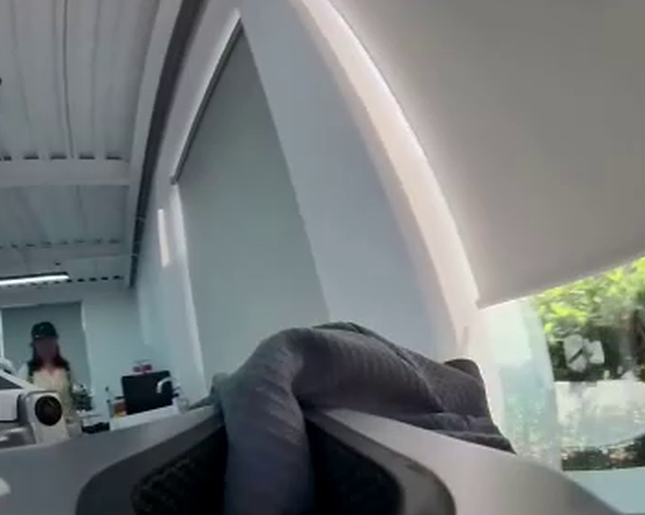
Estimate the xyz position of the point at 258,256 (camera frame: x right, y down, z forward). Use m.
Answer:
(-0.246, -0.005, 1.052)

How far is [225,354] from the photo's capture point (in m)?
1.39

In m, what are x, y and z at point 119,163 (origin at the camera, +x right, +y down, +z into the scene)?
(-1.757, -0.853, 1.989)

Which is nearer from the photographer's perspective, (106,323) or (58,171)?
(58,171)

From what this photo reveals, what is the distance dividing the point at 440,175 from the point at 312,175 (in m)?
0.25

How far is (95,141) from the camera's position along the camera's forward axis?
1698 mm

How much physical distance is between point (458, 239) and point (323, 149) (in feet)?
0.99

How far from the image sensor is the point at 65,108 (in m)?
1.30

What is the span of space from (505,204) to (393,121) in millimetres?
266

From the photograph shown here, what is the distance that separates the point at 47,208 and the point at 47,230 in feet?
1.89

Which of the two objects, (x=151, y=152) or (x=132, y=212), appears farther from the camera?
(x=132, y=212)

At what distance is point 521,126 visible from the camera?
395 mm

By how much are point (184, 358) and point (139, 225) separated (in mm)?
2062

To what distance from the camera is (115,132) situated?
5.637 ft

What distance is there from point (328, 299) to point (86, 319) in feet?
16.27

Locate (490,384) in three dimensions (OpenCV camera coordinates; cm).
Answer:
(30.3, 21.9, 44.3)

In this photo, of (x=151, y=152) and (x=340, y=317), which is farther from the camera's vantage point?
(x=151, y=152)

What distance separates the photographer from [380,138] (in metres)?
0.48

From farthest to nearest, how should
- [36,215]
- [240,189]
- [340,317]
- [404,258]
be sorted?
[36,215], [240,189], [340,317], [404,258]

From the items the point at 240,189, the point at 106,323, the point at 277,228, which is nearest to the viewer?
the point at 277,228

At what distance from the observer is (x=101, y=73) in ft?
4.02

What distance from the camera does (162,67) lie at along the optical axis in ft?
4.08

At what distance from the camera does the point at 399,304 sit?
41.5 cm
